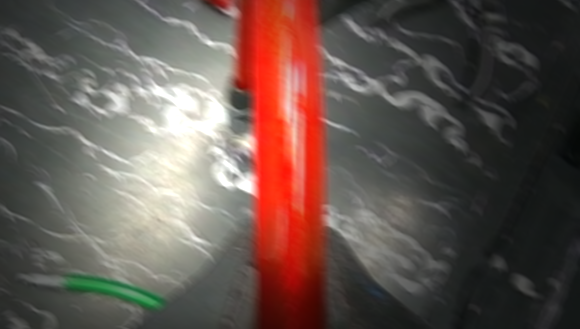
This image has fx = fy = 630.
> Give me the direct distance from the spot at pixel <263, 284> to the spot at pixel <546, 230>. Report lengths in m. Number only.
0.524
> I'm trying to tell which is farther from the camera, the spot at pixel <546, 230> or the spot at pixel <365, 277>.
spot at pixel <546, 230>
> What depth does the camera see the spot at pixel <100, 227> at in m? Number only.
0.501
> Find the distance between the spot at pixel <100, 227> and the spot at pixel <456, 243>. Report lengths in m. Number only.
0.305
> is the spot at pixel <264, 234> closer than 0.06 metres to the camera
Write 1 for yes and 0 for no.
0
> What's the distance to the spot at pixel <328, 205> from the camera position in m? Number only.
0.540
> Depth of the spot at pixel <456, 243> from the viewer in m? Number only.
0.554
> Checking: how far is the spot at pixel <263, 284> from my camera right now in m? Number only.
0.113
